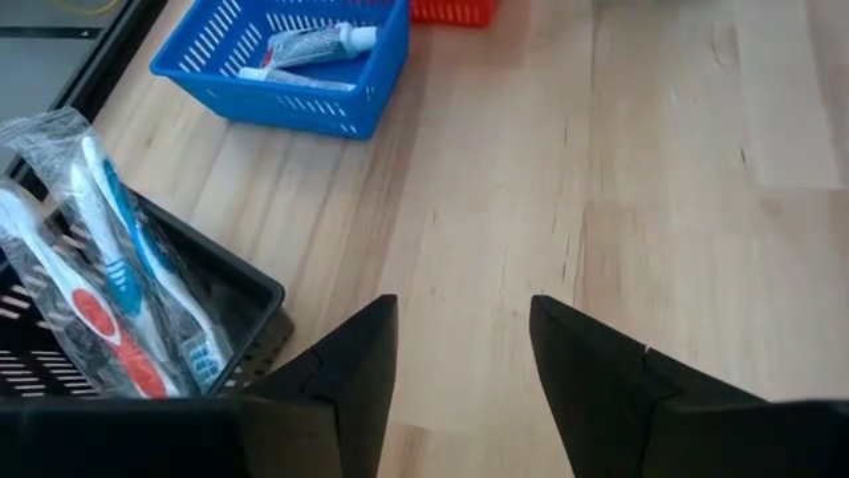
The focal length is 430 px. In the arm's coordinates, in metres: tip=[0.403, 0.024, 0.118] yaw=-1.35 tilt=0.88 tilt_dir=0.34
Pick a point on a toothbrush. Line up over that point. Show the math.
Toothbrush: pixel (151, 380)
Spot straight below the gripper: (486, 402)
Error right in the picture ≈ -0.157 m
Error up in the picture ≈ 0.008 m
Picture right, in the arm's axes = (cos(yaw), sin(yaw)) = (cos(-1.35), sin(-1.35)) = (0.219, -0.976)
Picture up, in the arm's axes = (-sin(yaw), cos(yaw)) = (0.976, 0.219)
Move = error right * picture right + error up * picture up = -0.157 * (0.219, -0.976) + 0.008 * (0.976, 0.219) = (-0.027, 0.155) m
New position = tip + move = (0.403, 0.024) + (-0.027, 0.155) = (0.376, 0.179) m
Length of the move = sqrt((-0.027)^2 + 0.155^2) = 0.157 m
Lined up before the move (within 0.02 m)? 0.157 >= 0.02, so no
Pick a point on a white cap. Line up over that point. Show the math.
White cap: pixel (364, 35)
Spot straight below the gripper: (486, 402)
Error right in the picture ≈ -0.069 m
Error up in the picture ≈ 0.248 m
Picture right, in the arm's axes = (cos(yaw), sin(yaw)) = (cos(-1.35), sin(-1.35)) = (0.219, -0.976)
Picture up, in the arm's axes = (-sin(yaw), cos(yaw)) = (0.976, 0.219)
Move = error right * picture right + error up * picture up = -0.069 * (0.219, -0.976) + 0.248 * (0.976, 0.219) = (0.227, 0.122) m
New position = tip + move = (0.403, 0.024) + (0.227, 0.122) = (0.630, 0.146) m
Length of the move = sqrt(0.227^2 + 0.122^2) = 0.258 m
Lined up before the move (within 0.02 m)? 0.258 >= 0.02, so no
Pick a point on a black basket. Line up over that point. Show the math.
Black basket: pixel (40, 373)
Spot straight below the gripper: (486, 402)
Error right in the picture ≈ -0.230 m
Error up in the picture ≈ 0.015 m
Picture right, in the arm's axes = (cos(yaw), sin(yaw)) = (cos(-1.35), sin(-1.35)) = (0.219, -0.976)
Picture up, in the arm's axes = (-sin(yaw), cos(yaw)) = (0.976, 0.219)
Move = error right * picture right + error up * picture up = -0.230 * (0.219, -0.976) + 0.015 * (0.976, 0.219) = (-0.036, 0.228) m
New position = tip + move = (0.403, 0.024) + (-0.036, 0.228) = (0.367, 0.252) m
Length of the move = sqrt((-0.036)^2 + 0.228^2) = 0.231 m
Lined up before the move (within 0.02 m)? 0.231 >= 0.02, so no
